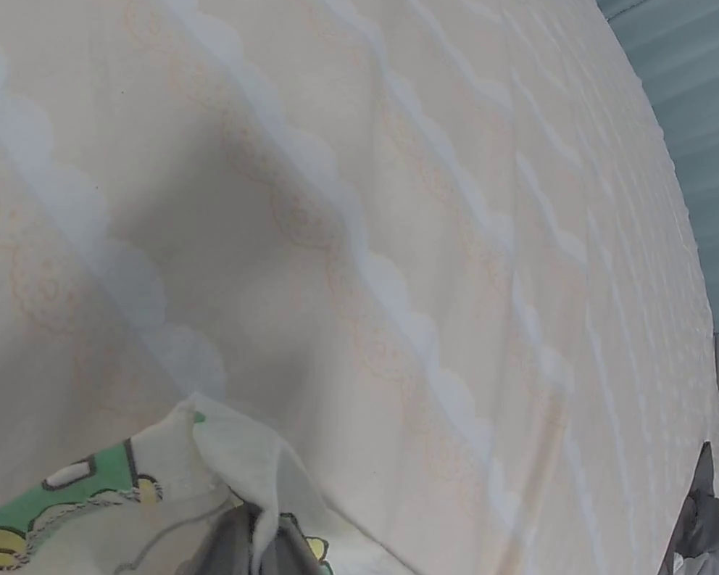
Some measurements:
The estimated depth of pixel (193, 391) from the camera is 0.093 metres.
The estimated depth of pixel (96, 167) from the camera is 0.087 metres.
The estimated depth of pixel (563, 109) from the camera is 0.312 metres.
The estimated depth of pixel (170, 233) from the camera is 0.097 metres.
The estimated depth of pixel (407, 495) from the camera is 0.135 metres.
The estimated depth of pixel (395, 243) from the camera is 0.150 metres.
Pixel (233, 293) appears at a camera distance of 0.106 metres.
